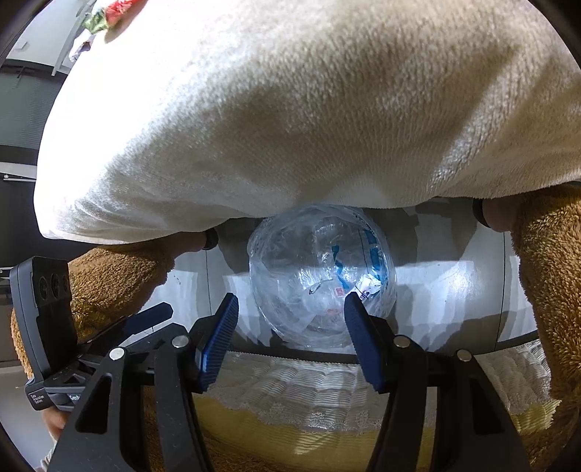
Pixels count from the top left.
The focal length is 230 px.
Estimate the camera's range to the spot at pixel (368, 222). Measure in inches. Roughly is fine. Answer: Approx. 13 in.
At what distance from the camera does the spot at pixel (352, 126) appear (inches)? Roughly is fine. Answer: Approx. 3 in.
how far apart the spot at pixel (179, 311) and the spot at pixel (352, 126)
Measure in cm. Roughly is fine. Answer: Approx. 83 cm.
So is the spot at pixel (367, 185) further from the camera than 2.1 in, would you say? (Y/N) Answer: Y.
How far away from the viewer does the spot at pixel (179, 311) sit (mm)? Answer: Approx. 714 mm.
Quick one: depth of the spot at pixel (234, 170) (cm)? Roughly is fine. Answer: Approx. 10 cm.
